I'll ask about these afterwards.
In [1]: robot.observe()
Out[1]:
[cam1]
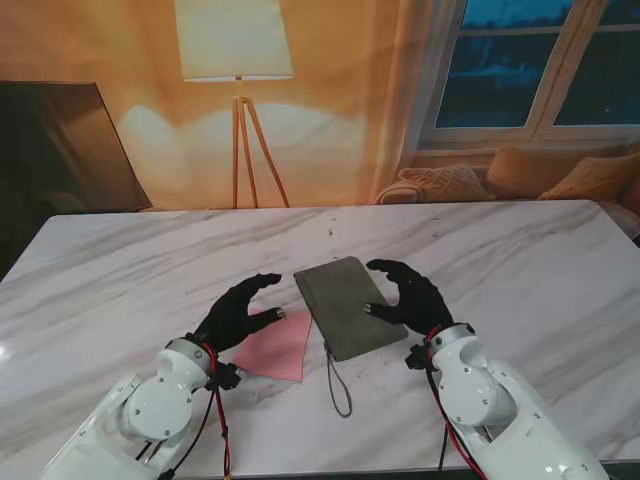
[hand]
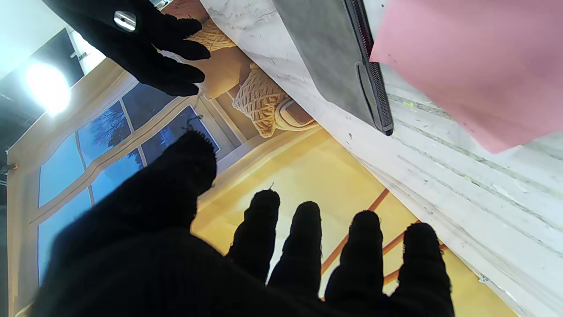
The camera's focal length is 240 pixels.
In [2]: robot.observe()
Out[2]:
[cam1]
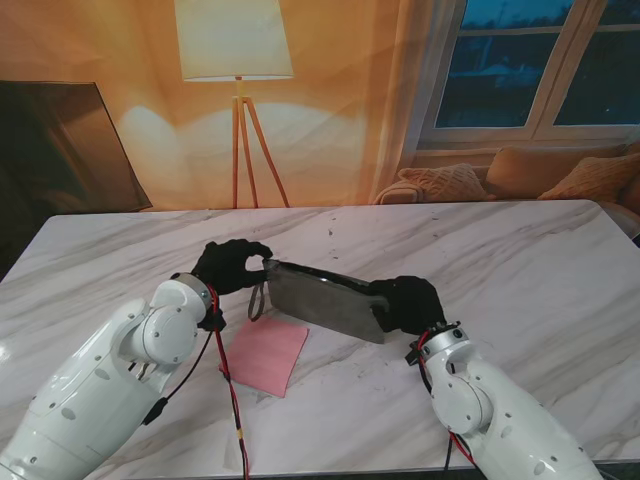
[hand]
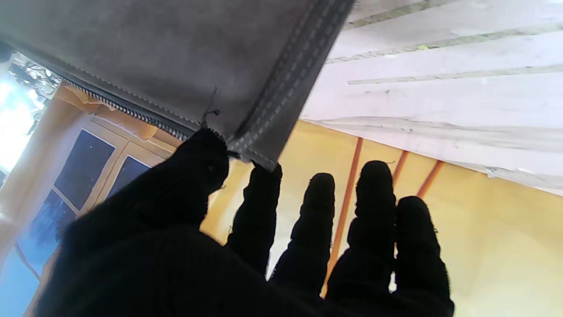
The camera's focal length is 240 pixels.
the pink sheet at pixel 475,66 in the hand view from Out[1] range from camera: 15.8 centimeters.
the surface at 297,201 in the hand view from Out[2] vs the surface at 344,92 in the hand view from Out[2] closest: The surface at 344,92 in the hand view from Out[2].
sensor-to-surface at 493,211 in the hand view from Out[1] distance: 26.2 centimeters.
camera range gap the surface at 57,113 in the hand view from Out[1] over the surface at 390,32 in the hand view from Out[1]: 80.5 centimeters.
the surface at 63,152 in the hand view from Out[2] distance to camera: 83.1 centimeters.
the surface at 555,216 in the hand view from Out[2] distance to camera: 36.1 centimeters.
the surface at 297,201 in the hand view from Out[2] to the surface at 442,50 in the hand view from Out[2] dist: 35.1 centimeters.
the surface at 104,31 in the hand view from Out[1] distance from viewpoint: 22.0 centimeters.
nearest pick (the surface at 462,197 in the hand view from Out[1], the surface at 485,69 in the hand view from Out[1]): The surface at 485,69 in the hand view from Out[1].
